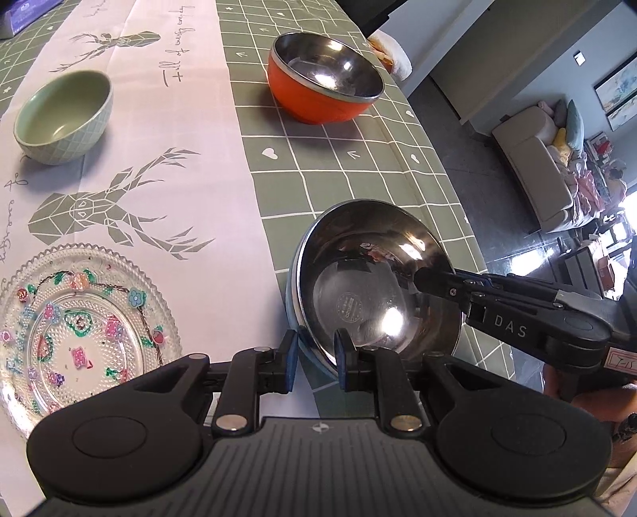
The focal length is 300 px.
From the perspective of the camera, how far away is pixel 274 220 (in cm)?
24.5

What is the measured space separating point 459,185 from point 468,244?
5.329 feet

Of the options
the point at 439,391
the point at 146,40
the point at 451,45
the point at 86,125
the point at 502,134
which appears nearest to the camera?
the point at 439,391

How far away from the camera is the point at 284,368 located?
9.9 centimetres

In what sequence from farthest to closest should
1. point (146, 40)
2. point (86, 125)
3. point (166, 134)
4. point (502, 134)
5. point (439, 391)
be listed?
point (502, 134) → point (146, 40) → point (166, 134) → point (86, 125) → point (439, 391)

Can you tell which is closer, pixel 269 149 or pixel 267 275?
pixel 267 275

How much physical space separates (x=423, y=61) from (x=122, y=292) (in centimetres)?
163.6

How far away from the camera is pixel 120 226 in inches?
7.40

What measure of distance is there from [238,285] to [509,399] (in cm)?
18.9

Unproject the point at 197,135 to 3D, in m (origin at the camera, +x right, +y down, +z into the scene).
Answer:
(-0.115, -0.123, 0.244)

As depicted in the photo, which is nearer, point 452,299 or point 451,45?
point 452,299

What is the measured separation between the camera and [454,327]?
176 millimetres

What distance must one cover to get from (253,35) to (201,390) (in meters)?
0.475

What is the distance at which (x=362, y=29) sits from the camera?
50.1 centimetres

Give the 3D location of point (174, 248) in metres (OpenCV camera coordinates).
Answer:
(-0.108, -0.013, 0.202)

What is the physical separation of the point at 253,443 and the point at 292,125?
1.016ft

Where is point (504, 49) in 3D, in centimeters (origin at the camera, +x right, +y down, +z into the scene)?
(148.0, -173.7, 153.2)

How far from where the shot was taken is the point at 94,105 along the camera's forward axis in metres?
0.184

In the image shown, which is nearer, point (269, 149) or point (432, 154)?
point (269, 149)

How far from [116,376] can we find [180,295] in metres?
0.074

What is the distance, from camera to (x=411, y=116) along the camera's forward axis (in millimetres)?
407

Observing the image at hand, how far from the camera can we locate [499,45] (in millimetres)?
1549

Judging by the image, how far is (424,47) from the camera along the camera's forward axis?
1.114 m
